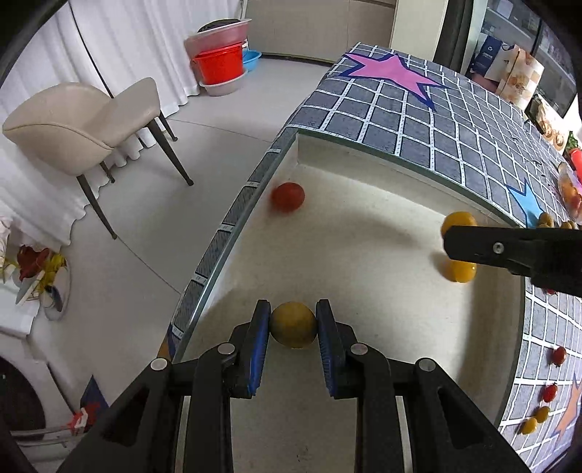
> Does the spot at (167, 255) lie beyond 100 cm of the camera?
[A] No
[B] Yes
A
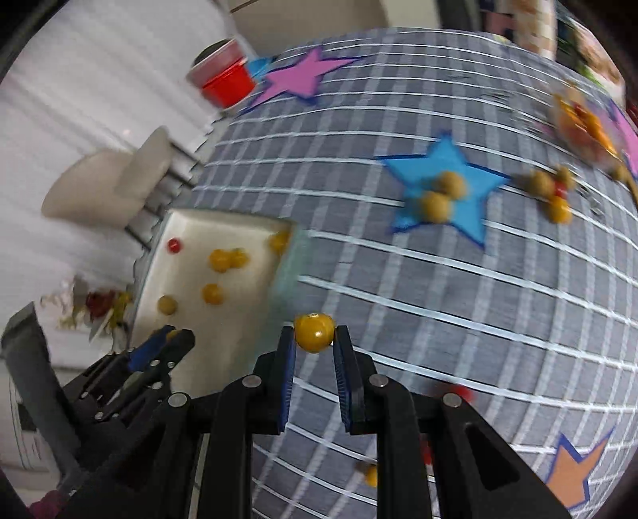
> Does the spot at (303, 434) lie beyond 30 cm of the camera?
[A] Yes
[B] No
B
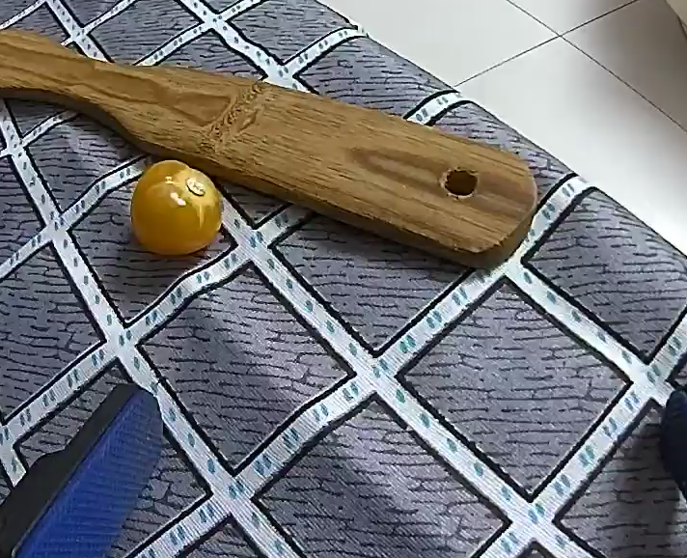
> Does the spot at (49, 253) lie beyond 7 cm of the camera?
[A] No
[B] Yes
B
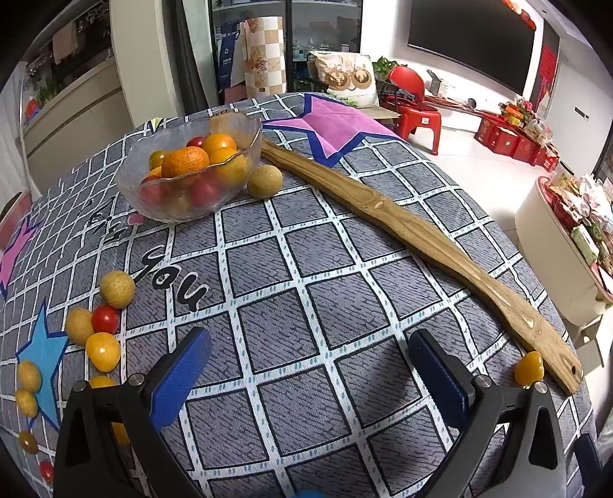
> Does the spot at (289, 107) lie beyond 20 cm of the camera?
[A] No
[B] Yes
B
